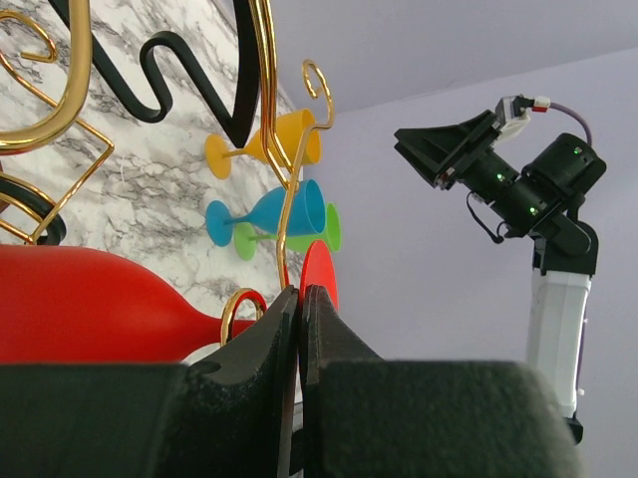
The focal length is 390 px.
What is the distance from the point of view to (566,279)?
0.476 metres

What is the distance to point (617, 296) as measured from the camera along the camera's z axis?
766 mm

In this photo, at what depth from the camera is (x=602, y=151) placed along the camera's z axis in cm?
84.1

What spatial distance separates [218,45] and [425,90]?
1.801ft

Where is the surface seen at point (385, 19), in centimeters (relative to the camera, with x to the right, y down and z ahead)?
(12.8, -45.9, 79.0)

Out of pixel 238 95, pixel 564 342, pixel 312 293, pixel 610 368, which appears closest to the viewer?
pixel 312 293

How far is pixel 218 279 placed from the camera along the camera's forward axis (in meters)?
0.605

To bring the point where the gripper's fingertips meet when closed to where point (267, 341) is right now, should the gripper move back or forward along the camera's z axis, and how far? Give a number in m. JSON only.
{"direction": "back", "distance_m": 0.060}

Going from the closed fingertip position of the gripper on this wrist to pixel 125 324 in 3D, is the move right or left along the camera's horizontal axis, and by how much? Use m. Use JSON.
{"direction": "left", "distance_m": 0.069}

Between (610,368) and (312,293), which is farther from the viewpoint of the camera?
(610,368)

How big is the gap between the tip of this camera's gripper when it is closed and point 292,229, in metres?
0.412

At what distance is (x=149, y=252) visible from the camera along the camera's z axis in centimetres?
47.2

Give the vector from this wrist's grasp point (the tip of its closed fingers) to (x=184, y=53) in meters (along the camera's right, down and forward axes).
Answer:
(-0.055, -0.105, 0.027)

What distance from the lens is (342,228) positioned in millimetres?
1004

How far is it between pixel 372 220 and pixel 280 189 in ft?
1.502

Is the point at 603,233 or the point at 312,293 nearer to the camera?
the point at 312,293

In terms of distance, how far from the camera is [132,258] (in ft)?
1.460

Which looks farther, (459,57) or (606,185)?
(459,57)

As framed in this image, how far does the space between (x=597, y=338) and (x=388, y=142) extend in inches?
25.14

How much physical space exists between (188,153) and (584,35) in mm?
873

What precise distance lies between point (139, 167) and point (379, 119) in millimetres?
728

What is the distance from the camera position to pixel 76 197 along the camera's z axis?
385 millimetres

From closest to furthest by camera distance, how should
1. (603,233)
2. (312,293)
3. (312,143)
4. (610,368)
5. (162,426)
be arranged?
(162,426) → (312,293) → (312,143) → (610,368) → (603,233)

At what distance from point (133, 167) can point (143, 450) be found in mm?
495

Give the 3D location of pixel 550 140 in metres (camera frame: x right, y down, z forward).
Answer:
(0.518, -0.235, 0.879)

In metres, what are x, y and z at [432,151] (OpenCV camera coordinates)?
(0.144, -0.121, 0.512)

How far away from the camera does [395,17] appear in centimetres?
78.5
